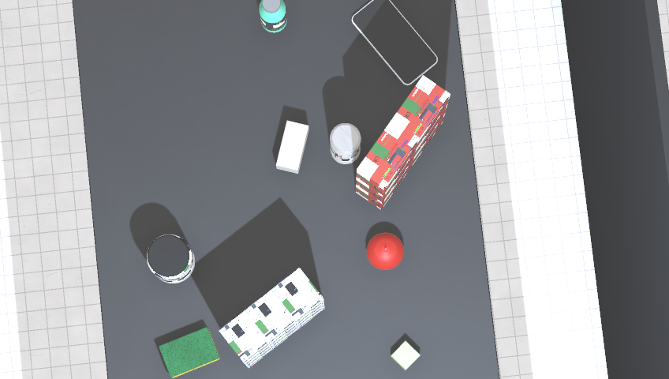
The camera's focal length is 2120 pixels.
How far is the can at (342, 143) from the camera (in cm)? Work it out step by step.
Real span: about 5.1 cm
Edge pixels: (330, 143), (360, 143)
Span in the image = 360 - 330 = 30 px
Distance from the camera = focal length * real span / span in the image = 2120 * 5.1 / 30 = 360.4 cm
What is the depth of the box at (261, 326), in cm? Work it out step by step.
Real span: about 16.7 cm
Edge pixels: (233, 349), (313, 286)
Span in the image = sqrt((313 - 233)^2 + (349 - 286)^2) = 102 px
Distance from the camera = focal length * real span / span in the image = 2120 * 16.7 / 102 = 347.1 cm
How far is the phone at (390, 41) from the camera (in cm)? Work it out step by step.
Real span: about 7.8 cm
Edge pixels: (377, 53), (411, 25)
Span in the image = sqrt((411 - 377)^2 + (53 - 25)^2) = 44 px
Distance from the camera = focal length * real span / span in the image = 2120 * 7.8 / 44 = 375.8 cm
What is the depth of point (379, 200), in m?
3.62
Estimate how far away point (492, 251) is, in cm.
439.2
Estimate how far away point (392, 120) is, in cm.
346.3
